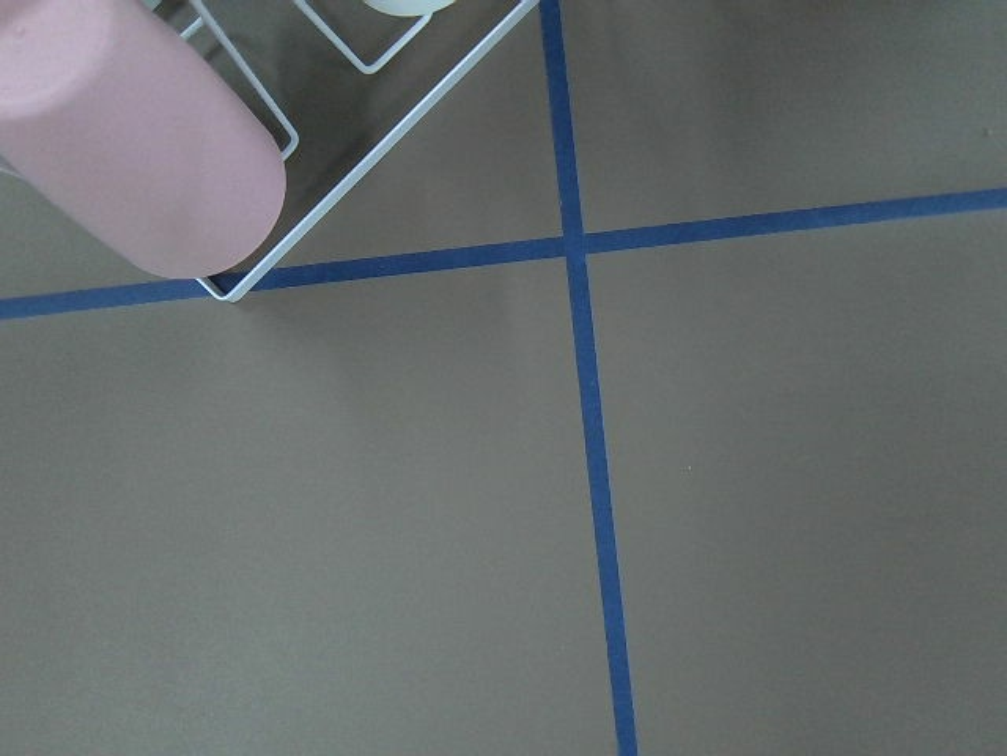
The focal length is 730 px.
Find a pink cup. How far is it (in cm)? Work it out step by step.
Pixel: (120, 125)
Edges: (54, 203), (194, 54)
Size in pixels = sqrt((194 - 54)**2 + (203 - 54)**2) = 204 px
Real size ~ 6.9 cm
Distance from the camera = focal length * real size / size in pixels = 730 * 6.9 / 204 = 24.7 cm
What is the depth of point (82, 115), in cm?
21.5
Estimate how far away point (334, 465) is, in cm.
36.1
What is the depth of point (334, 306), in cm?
35.8
